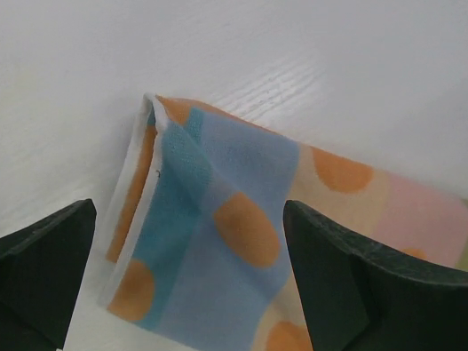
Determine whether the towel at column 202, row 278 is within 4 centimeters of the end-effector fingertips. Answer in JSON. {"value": false}
